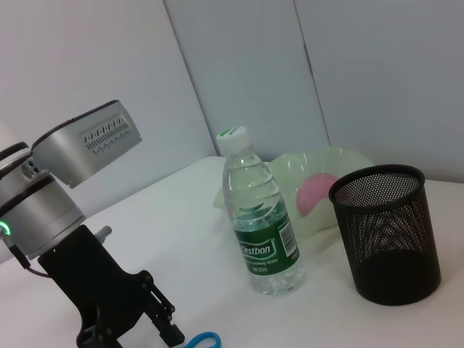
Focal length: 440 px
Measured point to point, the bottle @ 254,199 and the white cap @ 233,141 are 2.5 inches apart.
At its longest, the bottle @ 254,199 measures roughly 7.1 inches.
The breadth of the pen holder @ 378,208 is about 2.9 inches.
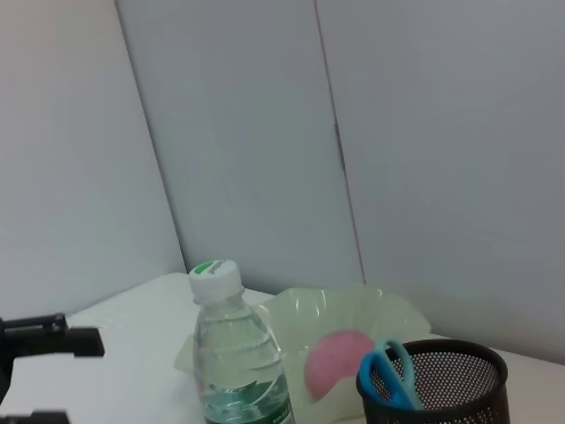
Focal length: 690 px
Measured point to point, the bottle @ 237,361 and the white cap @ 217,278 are 2.2 inches apart.
